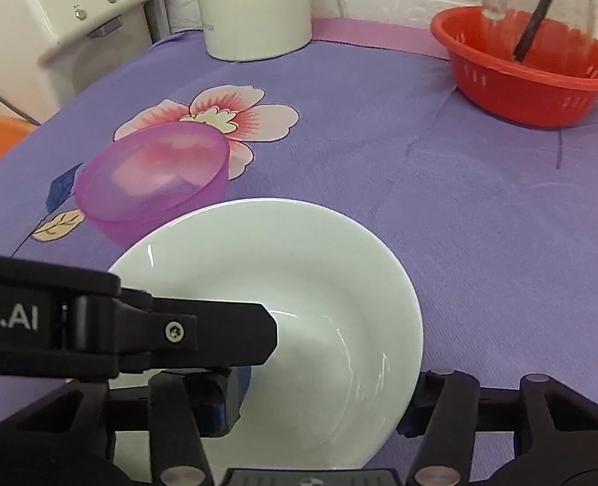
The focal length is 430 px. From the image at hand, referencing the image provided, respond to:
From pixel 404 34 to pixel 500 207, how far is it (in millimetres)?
304

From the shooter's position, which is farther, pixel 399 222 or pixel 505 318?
pixel 399 222

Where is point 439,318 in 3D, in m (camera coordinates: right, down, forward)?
(0.072, 0.039, 0.213)

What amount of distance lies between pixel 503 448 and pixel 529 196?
0.18 metres

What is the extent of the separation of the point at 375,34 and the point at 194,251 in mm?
428

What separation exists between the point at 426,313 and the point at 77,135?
0.36m

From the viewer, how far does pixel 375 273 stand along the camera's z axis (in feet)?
0.42

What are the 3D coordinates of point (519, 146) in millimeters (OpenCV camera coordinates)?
(174, -77, 308)

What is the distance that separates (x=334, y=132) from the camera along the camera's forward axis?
0.34m

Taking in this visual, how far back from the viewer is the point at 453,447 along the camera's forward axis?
2.46 inches

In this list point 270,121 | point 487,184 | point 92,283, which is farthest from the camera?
point 270,121

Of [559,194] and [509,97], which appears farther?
[509,97]

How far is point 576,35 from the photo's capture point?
282 mm

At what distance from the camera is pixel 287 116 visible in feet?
1.18

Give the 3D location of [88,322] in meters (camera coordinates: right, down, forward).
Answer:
(-0.037, 0.014, 0.069)

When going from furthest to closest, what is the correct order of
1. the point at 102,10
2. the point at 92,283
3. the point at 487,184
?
1. the point at 102,10
2. the point at 487,184
3. the point at 92,283

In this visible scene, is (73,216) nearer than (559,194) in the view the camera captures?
No

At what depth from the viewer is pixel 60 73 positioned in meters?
0.52

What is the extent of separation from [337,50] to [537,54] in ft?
0.74

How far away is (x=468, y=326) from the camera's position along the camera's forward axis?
20.7 centimetres

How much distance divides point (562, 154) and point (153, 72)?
0.44m

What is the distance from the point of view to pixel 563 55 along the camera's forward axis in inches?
11.75

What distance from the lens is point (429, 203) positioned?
272 mm
